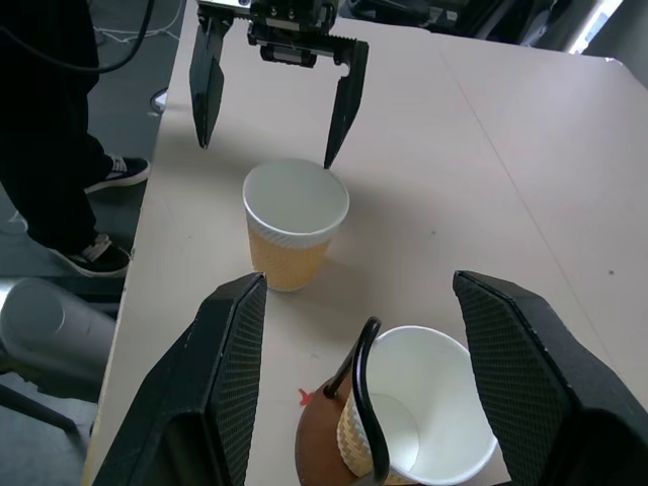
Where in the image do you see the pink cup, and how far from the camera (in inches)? I can't find the pink cup in this picture.
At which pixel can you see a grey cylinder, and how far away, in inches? [41, 324], 14 in
